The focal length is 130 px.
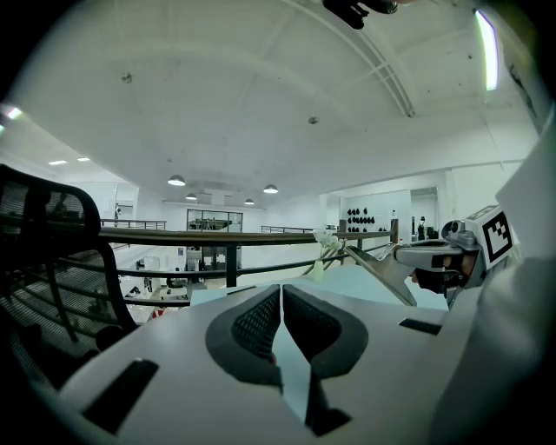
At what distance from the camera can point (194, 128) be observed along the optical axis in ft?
7.924

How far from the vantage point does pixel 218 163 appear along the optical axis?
4.134 m

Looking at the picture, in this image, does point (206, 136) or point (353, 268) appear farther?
point (206, 136)

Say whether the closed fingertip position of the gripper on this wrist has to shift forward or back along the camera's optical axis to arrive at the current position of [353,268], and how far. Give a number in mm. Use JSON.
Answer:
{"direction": "forward", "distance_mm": 843}

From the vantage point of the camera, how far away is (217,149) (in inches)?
133.23

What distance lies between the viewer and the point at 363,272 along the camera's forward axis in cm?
85.4

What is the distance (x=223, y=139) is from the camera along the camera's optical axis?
3070 mm

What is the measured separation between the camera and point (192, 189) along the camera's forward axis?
5.188 meters

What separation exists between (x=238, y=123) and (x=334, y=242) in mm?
3384

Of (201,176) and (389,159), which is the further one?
(201,176)

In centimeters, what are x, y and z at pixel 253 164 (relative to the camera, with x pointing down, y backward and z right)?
(-203.1, -441.1, -93.2)

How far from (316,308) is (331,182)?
4.558 m

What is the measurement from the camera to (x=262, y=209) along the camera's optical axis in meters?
7.351

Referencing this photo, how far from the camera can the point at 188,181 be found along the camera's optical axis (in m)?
4.705

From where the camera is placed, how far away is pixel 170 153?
9.555 feet

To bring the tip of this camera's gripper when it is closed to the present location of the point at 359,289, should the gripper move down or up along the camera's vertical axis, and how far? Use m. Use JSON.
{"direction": "down", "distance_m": 0.304}

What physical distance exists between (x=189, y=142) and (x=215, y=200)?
327.1cm

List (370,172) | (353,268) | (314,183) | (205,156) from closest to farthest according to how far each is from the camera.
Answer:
(353,268) < (370,172) < (205,156) < (314,183)

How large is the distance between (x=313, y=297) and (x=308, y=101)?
328.4cm

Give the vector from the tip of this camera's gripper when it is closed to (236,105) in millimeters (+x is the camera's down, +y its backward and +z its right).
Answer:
(-2470, -2022, -895)

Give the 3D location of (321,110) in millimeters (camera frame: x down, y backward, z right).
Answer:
(-2391, -2264, 894)

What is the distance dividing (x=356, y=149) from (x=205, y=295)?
13.868 ft

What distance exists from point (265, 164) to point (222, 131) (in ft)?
6.286

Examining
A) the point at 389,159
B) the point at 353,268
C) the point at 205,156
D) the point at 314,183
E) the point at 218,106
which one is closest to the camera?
the point at 353,268

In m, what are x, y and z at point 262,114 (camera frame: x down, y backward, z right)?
(-2.408, -2.450, -0.373)

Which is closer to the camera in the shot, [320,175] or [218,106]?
[218,106]

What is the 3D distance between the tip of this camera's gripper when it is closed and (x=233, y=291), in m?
0.548
